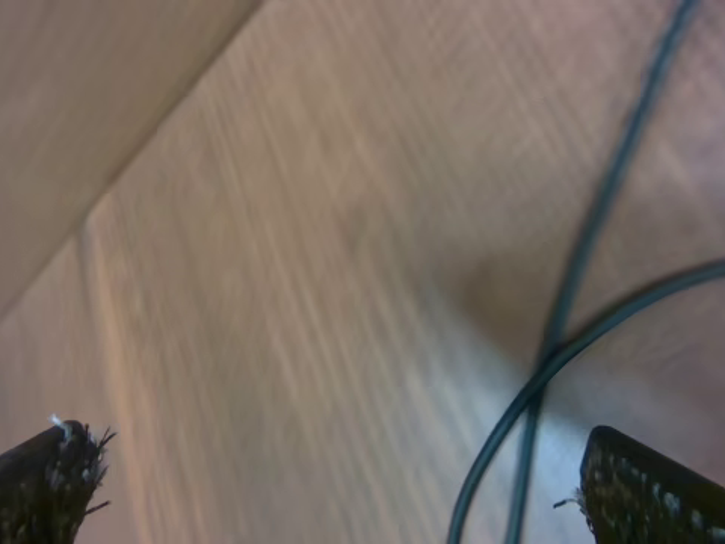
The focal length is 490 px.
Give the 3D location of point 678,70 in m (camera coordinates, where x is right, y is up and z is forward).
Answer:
(0.085, 0.055, 0.134)

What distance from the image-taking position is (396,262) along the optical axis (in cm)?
18.6

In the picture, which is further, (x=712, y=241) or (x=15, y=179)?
(x=15, y=179)

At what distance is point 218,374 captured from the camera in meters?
0.25

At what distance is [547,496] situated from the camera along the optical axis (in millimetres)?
155

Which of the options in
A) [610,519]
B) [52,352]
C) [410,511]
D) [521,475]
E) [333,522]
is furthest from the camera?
[52,352]

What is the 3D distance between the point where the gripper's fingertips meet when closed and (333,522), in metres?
0.13

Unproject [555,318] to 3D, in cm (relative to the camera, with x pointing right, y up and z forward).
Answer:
(5.9, -1.4, 15.3)

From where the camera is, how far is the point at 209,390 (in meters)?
0.25

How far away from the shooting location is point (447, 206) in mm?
173

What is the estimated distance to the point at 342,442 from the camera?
0.20 meters

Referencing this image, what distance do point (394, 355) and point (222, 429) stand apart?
113 millimetres

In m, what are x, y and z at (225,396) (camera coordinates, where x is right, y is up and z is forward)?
(-0.069, -0.062, 0.244)

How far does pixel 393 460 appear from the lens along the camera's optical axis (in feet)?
0.62

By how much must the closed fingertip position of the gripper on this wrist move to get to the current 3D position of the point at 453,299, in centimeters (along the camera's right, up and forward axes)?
(3.5, 2.5, 7.7)

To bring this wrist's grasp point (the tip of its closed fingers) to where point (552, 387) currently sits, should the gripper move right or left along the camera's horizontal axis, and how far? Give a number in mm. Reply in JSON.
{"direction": "right", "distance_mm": 62}

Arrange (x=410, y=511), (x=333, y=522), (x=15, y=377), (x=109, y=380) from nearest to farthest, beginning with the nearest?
(x=410, y=511) < (x=333, y=522) < (x=109, y=380) < (x=15, y=377)

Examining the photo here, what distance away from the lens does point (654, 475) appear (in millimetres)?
76

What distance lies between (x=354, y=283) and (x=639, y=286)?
99mm

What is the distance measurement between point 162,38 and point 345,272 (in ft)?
0.46

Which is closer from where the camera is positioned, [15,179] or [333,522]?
[333,522]

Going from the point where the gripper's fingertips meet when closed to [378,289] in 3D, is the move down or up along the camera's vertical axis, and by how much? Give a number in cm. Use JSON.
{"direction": "up", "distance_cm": 2.8}

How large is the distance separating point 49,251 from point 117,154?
12.1 centimetres

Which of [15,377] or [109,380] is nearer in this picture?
[109,380]

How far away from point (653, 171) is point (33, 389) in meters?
0.44

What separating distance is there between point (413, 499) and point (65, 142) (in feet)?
0.82

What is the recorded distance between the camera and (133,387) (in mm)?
294
